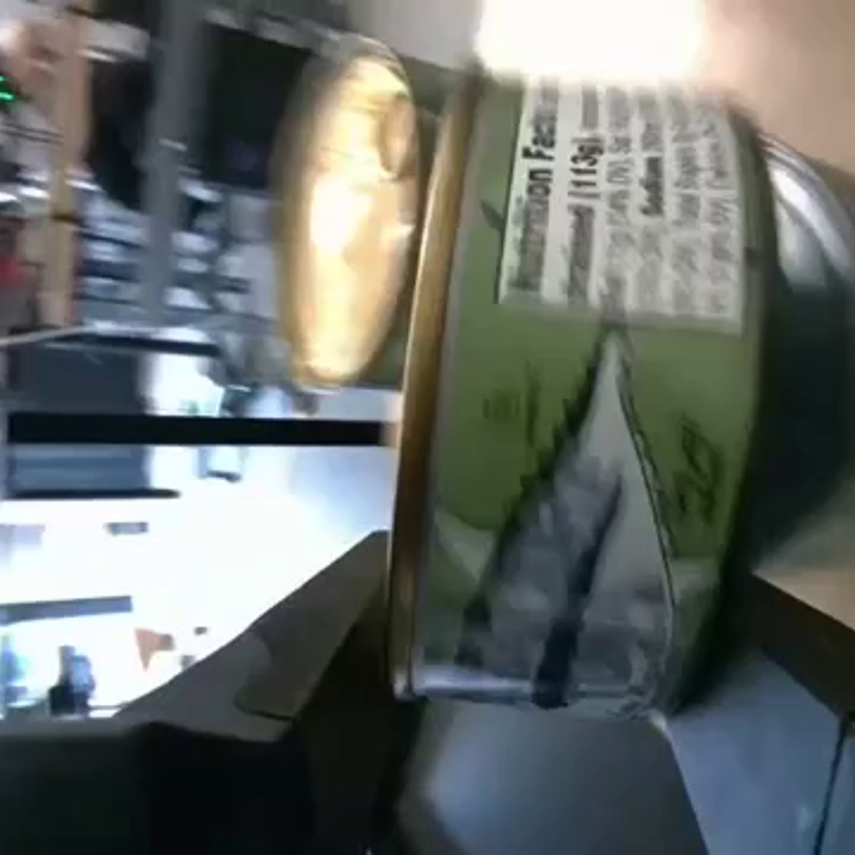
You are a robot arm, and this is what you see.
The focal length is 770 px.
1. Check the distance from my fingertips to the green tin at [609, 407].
Approx. 41 mm.
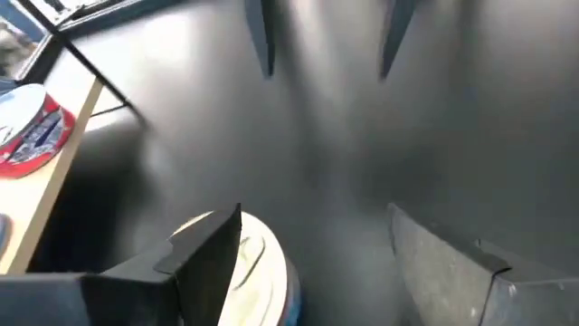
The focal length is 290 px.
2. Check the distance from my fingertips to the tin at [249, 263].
Approx. 59 mm.
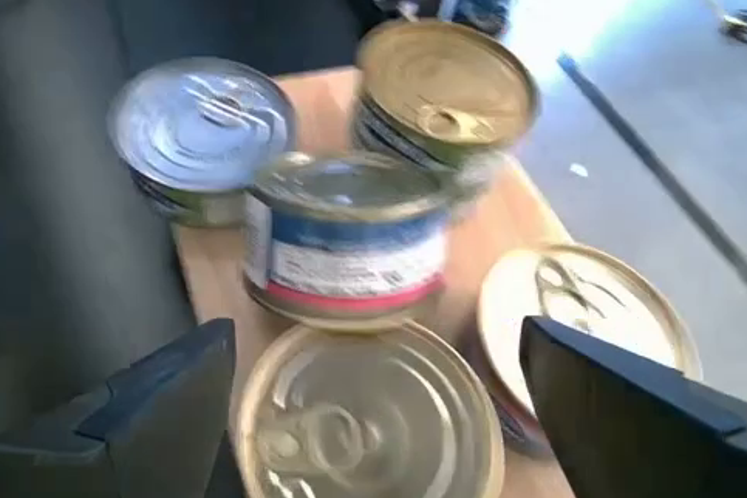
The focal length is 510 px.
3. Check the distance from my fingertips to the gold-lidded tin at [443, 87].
Approx. 159 mm.
